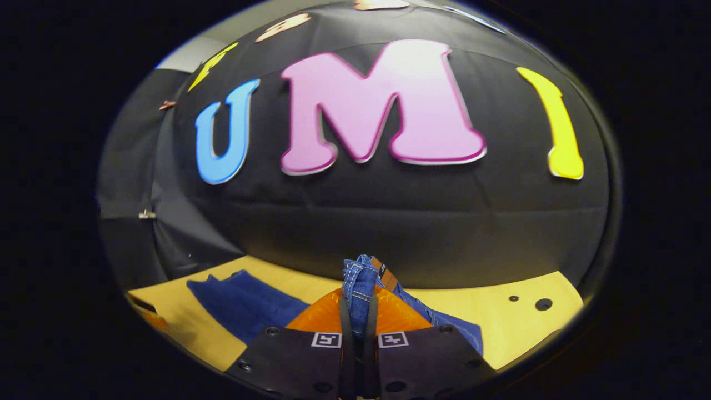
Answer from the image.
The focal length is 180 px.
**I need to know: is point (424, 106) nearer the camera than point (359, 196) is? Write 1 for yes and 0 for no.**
1

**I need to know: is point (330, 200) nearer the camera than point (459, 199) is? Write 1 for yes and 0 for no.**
0

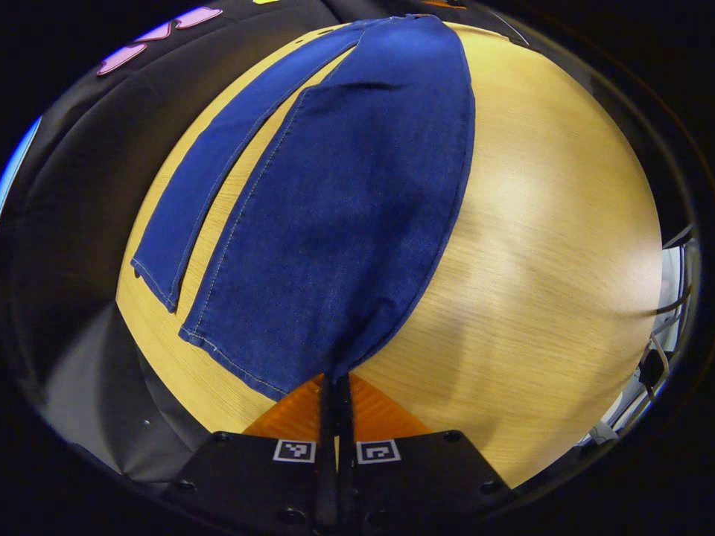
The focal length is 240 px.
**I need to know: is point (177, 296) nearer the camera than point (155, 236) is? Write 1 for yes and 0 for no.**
1

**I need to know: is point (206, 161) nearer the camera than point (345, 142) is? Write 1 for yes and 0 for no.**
0

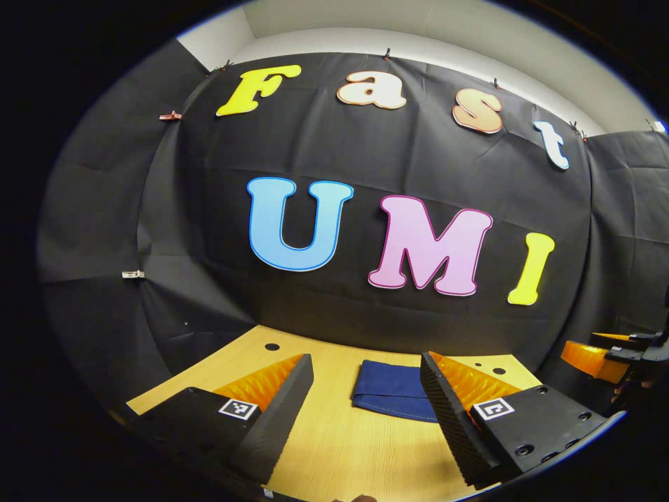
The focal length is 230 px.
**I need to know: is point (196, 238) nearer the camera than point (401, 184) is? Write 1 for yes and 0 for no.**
0

